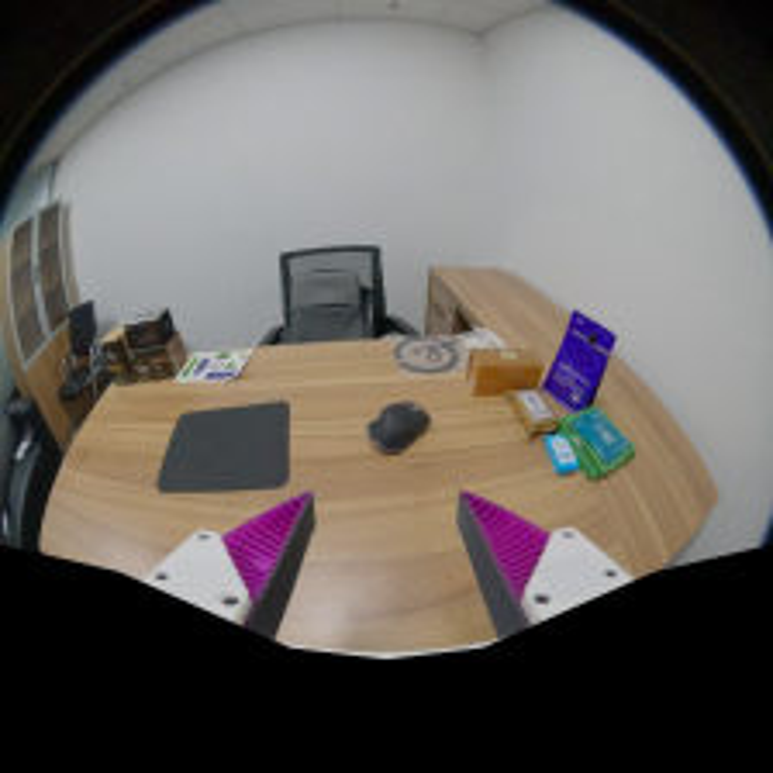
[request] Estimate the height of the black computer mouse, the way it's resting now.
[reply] It stands 4.5 cm high.
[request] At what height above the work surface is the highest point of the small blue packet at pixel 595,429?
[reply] Its top is 3.5 cm up.
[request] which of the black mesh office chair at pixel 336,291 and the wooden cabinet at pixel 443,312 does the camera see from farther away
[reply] The wooden cabinet.
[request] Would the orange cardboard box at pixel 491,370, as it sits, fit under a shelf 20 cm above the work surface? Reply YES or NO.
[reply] YES
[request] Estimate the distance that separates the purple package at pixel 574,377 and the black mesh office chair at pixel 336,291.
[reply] Estimated: 86.2 cm.
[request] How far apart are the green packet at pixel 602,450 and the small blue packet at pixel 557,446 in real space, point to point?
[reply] That's roughly 9.6 cm.
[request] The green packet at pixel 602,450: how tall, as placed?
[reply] It stands 3.5 cm high.
